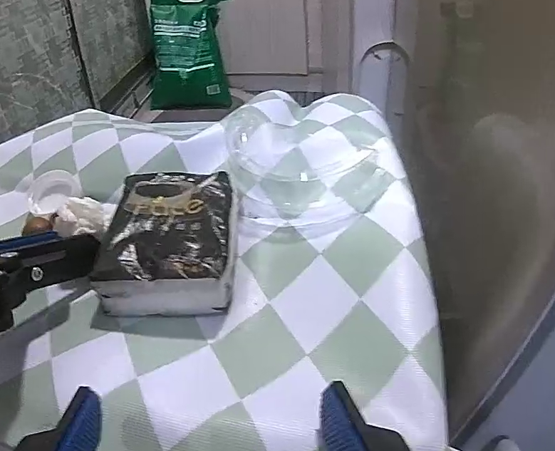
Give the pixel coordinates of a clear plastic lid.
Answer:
[297, 166]

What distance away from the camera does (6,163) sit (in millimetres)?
252

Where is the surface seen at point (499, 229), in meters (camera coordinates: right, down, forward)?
(0.133, -0.001, 0.238)

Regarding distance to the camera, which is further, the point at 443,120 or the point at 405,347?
the point at 443,120

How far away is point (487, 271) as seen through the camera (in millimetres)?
250

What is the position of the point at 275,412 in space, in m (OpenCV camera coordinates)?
(0.000, 0.057, 0.126)

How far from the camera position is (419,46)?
41.4 cm

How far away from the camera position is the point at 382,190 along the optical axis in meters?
0.208

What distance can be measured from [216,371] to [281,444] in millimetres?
35

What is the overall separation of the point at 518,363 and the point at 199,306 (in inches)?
7.83

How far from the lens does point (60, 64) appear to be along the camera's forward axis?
89.8 centimetres

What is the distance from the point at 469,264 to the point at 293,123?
6.02 inches

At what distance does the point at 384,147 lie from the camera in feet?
0.782

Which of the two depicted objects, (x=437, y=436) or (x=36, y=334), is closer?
(x=437, y=436)

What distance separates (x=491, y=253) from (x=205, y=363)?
0.190 meters

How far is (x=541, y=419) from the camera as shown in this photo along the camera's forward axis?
0.872ft

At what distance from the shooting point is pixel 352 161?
0.761 feet

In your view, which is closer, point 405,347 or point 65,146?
point 405,347

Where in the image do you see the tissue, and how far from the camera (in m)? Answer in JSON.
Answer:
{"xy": [87, 214], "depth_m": 0.184}
